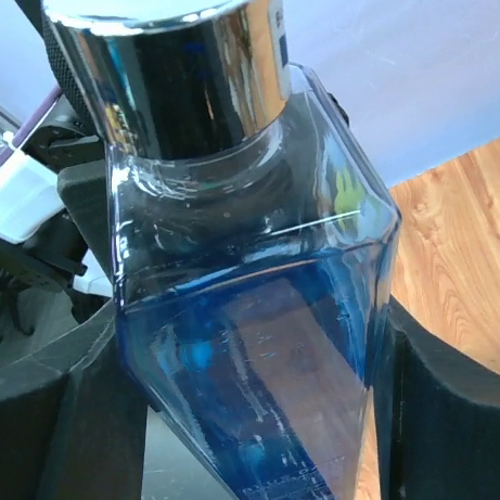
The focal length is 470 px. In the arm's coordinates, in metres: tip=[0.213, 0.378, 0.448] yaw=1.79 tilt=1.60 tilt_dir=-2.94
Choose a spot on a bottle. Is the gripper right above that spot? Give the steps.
Bottle: pixel (255, 305)
Spot straight below the gripper: (268, 298)
Offset right in the image ≈ 0.019 m, after correcting for the viewing angle (in raw pixels, the point is left of the landing spot)
Offset up in the image ≈ -0.030 m
Image right, in the arm's axes = (cos(yaw), sin(yaw)) = (cos(1.79), sin(1.79)) = (-0.217, 0.976)
Image up, in the arm's axes = (-sin(yaw), cos(yaw)) = (-0.976, -0.217)
Move = offset right * image right + offset up * image up = 0.019 * (-0.217, 0.976) + (-0.030) * (-0.976, -0.217) = (0.025, 0.025) m
New position = tip + move = (0.213, 0.378) + (0.025, 0.025) = (0.238, 0.403) m
Distance to move = sqrt(0.025^2 + 0.025^2) = 0.035 m
Lined up (within 0.02 m)? 0.035 >= 0.02, so no
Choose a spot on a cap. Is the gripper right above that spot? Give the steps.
Cap: pixel (168, 55)
Spot straight below the gripper: (268, 298)
Offset right in the image ≈ 0.027 m, after correcting for the viewing angle (in raw pixels, the point is left of the landing spot)
Offset up in the image ≈ -0.004 m
Image right, in the arm's axes = (cos(yaw), sin(yaw)) = (cos(1.79), sin(1.79)) = (-0.217, 0.976)
Image up, in the arm's axes = (-sin(yaw), cos(yaw)) = (-0.976, -0.217)
Move = offset right * image right + offset up * image up = 0.027 * (-0.217, 0.976) + (-0.004) * (-0.976, -0.217) = (-0.002, 0.027) m
New position = tip + move = (0.213, 0.378) + (-0.002, 0.027) = (0.211, 0.405) m
Distance to move = sqrt((-0.002)^2 + 0.027^2) = 0.027 m
Lined up (within 0.02 m)? 0.027 >= 0.02, so no
